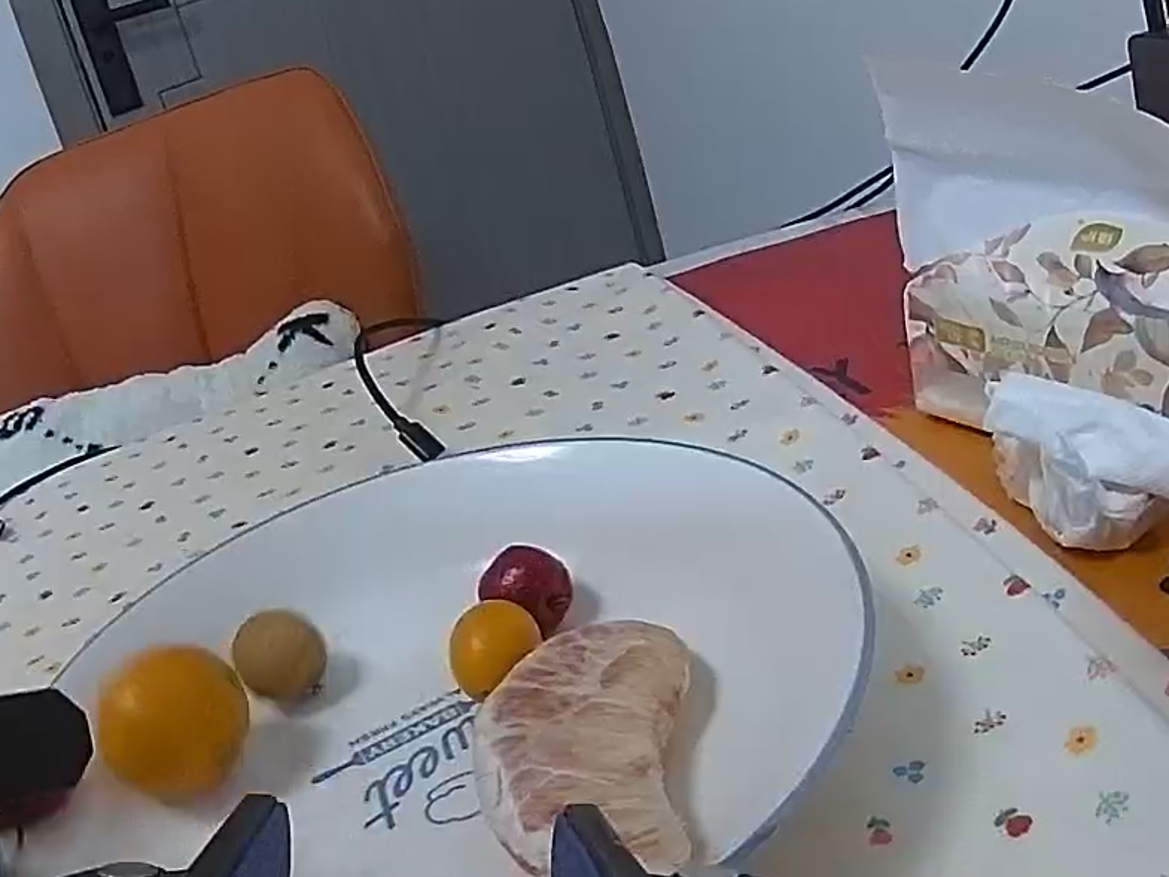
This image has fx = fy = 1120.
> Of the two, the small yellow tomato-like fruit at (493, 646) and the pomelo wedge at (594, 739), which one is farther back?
The small yellow tomato-like fruit.
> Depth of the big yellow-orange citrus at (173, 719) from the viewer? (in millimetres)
252 millimetres.
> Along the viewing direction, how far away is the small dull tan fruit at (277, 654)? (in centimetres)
29.4 centimetres.
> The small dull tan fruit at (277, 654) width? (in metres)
0.027 metres.
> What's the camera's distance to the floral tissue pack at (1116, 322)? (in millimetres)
268 millimetres.
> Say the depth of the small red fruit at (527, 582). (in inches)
11.4 inches.
